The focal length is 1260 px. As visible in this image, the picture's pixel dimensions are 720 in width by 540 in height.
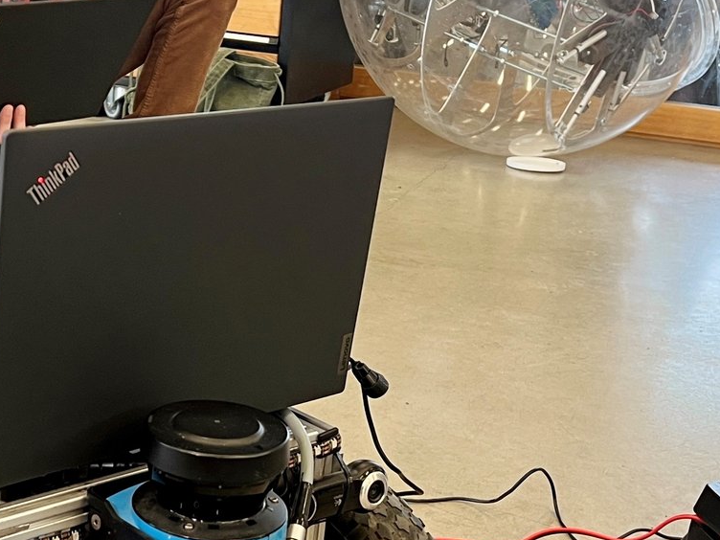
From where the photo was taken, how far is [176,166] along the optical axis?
0.81 meters

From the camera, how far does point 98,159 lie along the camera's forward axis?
2.48 ft

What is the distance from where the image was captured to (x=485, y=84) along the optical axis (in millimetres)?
3216

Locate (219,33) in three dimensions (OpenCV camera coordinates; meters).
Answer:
(-0.27, -0.46, 2.41)

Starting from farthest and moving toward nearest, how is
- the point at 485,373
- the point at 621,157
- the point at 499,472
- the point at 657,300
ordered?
the point at 621,157
the point at 657,300
the point at 485,373
the point at 499,472

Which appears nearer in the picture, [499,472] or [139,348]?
[139,348]

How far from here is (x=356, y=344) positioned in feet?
6.73

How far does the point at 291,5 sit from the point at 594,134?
89 cm

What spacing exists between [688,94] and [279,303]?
3565 millimetres

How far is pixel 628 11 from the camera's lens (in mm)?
3080

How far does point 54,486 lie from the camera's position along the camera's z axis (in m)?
0.85

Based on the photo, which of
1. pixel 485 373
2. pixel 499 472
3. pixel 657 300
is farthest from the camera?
pixel 657 300

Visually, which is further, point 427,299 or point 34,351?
point 427,299

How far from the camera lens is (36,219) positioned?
2.42 ft

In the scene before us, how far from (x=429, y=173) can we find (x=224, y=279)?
2556mm

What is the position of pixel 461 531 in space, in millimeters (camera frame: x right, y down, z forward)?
(114, 302, 1525)

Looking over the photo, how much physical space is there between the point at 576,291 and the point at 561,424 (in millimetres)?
667

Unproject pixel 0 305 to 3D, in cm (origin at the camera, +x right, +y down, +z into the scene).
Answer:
(-21, 2, 74)

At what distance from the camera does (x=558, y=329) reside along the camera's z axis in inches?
89.5

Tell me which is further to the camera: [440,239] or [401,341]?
[440,239]

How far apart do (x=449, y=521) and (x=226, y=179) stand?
81 cm

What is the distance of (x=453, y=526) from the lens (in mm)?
1535

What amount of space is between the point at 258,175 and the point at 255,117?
0.04m
